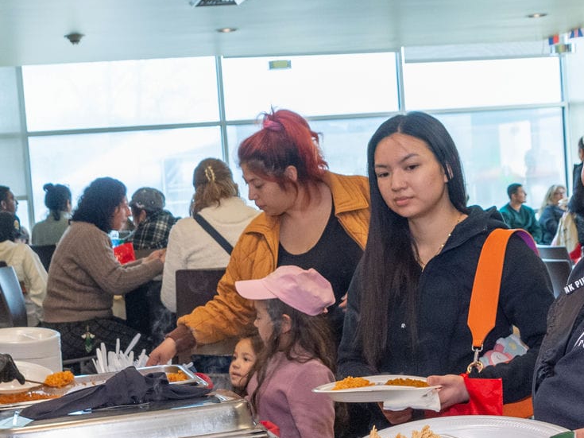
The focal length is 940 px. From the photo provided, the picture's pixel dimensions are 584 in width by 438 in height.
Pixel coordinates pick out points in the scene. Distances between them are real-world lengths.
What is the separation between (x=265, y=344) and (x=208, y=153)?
9069 mm

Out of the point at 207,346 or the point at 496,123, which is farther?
the point at 496,123

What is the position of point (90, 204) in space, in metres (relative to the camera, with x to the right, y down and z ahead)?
(-0.96, -0.07, 4.42)

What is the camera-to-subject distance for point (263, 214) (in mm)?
2957

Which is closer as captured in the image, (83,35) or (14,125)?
(83,35)

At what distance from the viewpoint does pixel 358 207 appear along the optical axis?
2.80 m

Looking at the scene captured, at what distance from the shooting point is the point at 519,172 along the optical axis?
12926 millimetres

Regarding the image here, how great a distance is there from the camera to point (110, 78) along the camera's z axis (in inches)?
442

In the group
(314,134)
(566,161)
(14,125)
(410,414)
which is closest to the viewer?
(410,414)

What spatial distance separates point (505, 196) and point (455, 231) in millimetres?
11205

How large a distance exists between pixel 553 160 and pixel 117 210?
9629mm

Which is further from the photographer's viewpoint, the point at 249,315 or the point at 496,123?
the point at 496,123

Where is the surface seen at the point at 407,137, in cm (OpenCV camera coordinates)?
(28, -19, 229)

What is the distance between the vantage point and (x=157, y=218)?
5.56 m

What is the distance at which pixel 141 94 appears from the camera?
11.4 m

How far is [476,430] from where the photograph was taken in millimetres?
1439

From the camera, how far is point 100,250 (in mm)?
4202

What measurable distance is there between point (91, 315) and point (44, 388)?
1.60m

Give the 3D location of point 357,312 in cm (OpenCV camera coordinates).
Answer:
(16, 24, 235)

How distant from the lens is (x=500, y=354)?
6.86ft

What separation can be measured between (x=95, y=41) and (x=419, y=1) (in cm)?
312

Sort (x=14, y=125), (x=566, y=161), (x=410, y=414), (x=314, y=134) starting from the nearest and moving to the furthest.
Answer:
(x=410, y=414) → (x=314, y=134) → (x=14, y=125) → (x=566, y=161)

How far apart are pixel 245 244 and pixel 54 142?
342 inches
